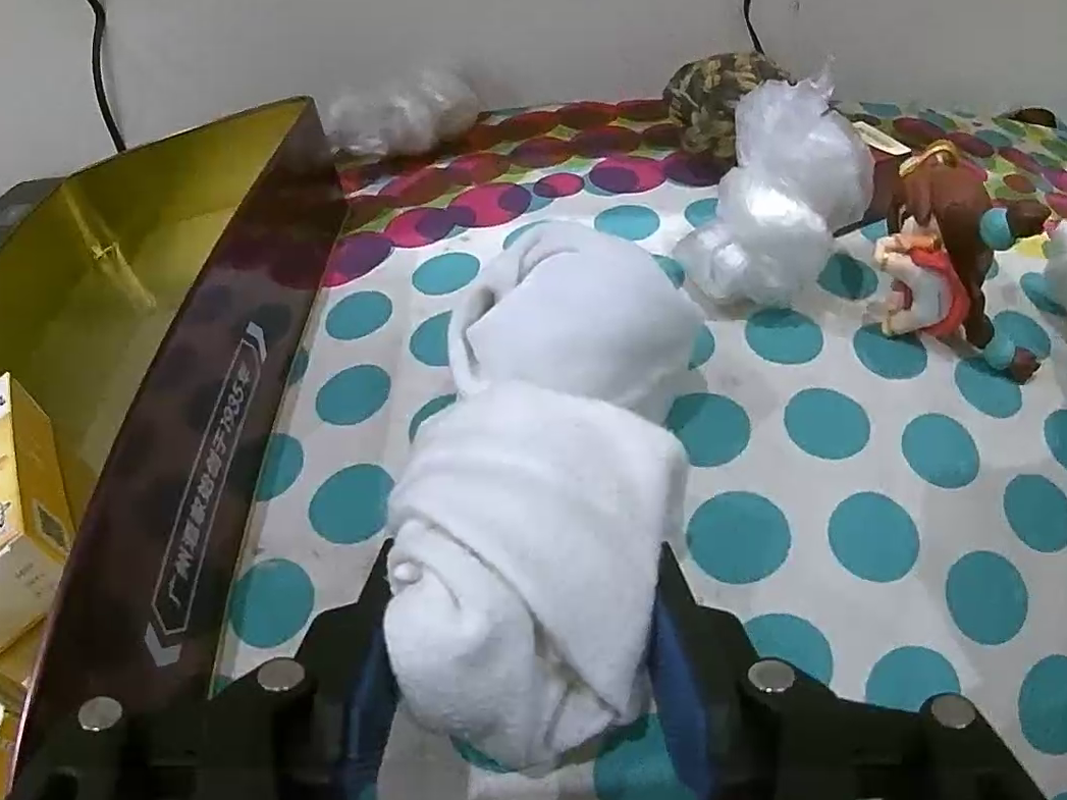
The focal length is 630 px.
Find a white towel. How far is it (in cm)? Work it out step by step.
Position in the image: (532, 504)
Edge pixels: (390, 552), (653, 601)
Span in the image = √((653 - 390)² + (601 - 552)²) = 268 px
Real span ≈ 4.2 cm
Depth = focal length × real span / span in the image = 630 × 4.2 / 268 = 9.9 cm
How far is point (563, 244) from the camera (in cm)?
14.2
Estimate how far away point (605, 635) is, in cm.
9.1
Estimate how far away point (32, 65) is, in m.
0.29
